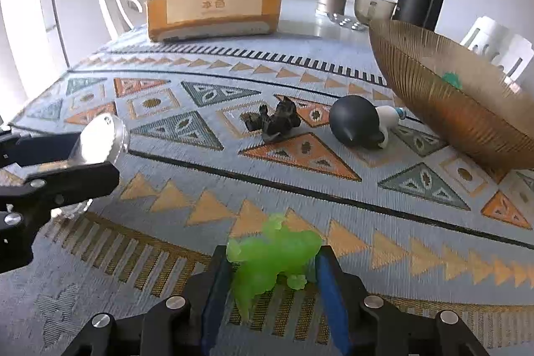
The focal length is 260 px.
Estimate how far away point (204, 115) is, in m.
0.203
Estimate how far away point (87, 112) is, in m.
0.204
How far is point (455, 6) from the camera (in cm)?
60.0
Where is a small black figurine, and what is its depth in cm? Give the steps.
Location: (285, 117)
Edges: (249, 131), (296, 109)
Size in the image = sqrt((296 - 249)^2 + (131 - 109)^2) = 52 px
True size ≈ 3.7 cm
Distance = focal length * true size / size in the image = 260 * 3.7 / 52 = 18.5 cm
